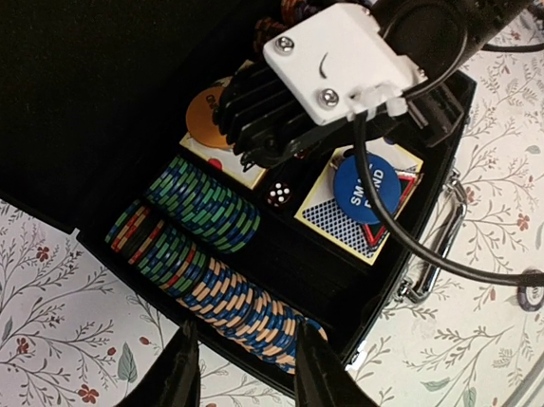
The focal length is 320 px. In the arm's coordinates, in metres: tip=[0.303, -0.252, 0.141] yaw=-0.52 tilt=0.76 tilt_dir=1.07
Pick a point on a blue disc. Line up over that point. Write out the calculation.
Blue disc: pixel (350, 197)
Going straight down, the gripper lands at: (251, 309)
Offset right in the image ~ 0.066 m
Offset up in the image ~ 0.069 m
Image right, in the arm's axes = (cos(yaw), sin(yaw)) = (cos(-0.52), sin(-0.52)) = (0.868, -0.497)
Image up, in the arm's axes = (-sin(yaw), cos(yaw)) = (0.497, 0.868)
Move = offset right * image right + offset up * image up = 0.066 * (0.868, -0.497) + 0.069 * (0.497, 0.868) = (0.092, 0.027) m
Goal = tip + move = (0.303, -0.252) + (0.092, 0.027) = (0.395, -0.225) m
Distance to move = sqrt(0.092**2 + 0.027**2) = 0.096 m
Already lined up (within 0.02 m)? 0.096 >= 0.02, so no
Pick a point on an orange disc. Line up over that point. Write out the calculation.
Orange disc: pixel (203, 131)
Going straight down, the gripper lands at: (251, 309)
Offset right in the image ~ -0.032 m
Offset up in the image ~ 0.118 m
Image right, in the arm's axes = (cos(yaw), sin(yaw)) = (cos(-0.52), sin(-0.52)) = (0.868, -0.497)
Image up, in the arm's axes = (-sin(yaw), cos(yaw)) = (0.497, 0.868)
Move = offset right * image right + offset up * image up = -0.032 * (0.868, -0.497) + 0.118 * (0.497, 0.868) = (0.031, 0.118) m
Goal = tip + move = (0.303, -0.252) + (0.031, 0.118) = (0.334, -0.134) m
Distance to move = sqrt(0.031**2 + 0.118**2) = 0.122 m
Already lined up (within 0.02 m)? 0.122 >= 0.02, so no
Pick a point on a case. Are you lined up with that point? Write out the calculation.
Case: pixel (81, 53)
Going straight down, the gripper lands at: (251, 309)
Offset right in the image ~ -0.102 m
Offset up in the image ~ 0.147 m
Image right, in the arm's axes = (cos(yaw), sin(yaw)) = (cos(-0.52), sin(-0.52)) = (0.868, -0.497)
Image up, in the arm's axes = (-sin(yaw), cos(yaw)) = (0.497, 0.868)
Move = offset right * image right + offset up * image up = -0.102 * (0.868, -0.497) + 0.147 * (0.497, 0.868) = (-0.015, 0.178) m
Goal = tip + move = (0.303, -0.252) + (-0.015, 0.178) = (0.288, -0.074) m
Distance to move = sqrt((-0.015)**2 + 0.178**2) = 0.179 m
Lined up (within 0.02 m)? 0.179 >= 0.02, so no
